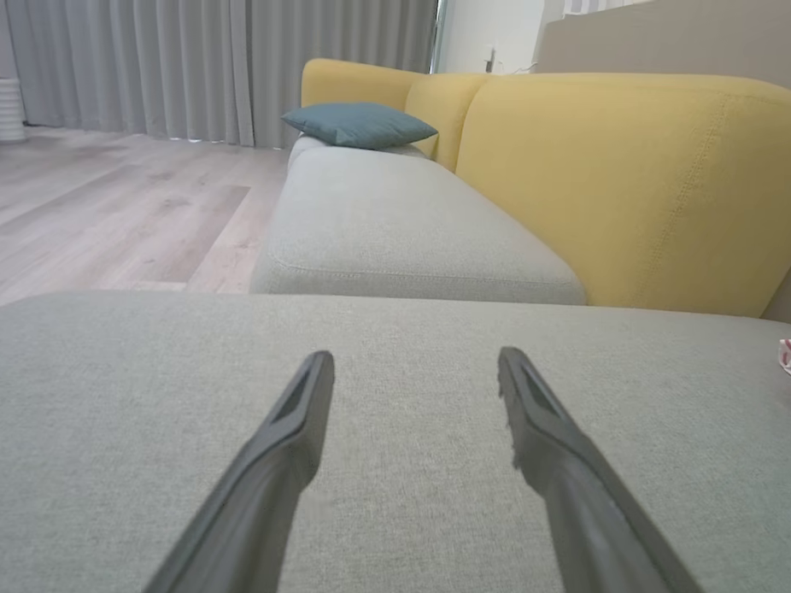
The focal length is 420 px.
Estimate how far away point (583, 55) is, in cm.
135.4
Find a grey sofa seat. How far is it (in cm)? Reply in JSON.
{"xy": [62, 424], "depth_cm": 25.0}
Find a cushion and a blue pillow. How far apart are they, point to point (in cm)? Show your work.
Cushion: at (385, 229), depth ≈ 70.8 cm
Blue pillow: at (351, 125), depth ≈ 156.3 cm
Gap in the image plane ≈ 62.3 cm
Depth gap = 156.3 - 70.8 = 85.5 cm
Distance = √(gap in the image plane² + depth gap²) = √(62.3² + 85.5²) = 105.8 cm
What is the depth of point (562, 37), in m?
1.493
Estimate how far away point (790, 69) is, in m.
0.725
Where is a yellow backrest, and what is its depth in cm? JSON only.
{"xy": [663, 172], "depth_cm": 62.6}
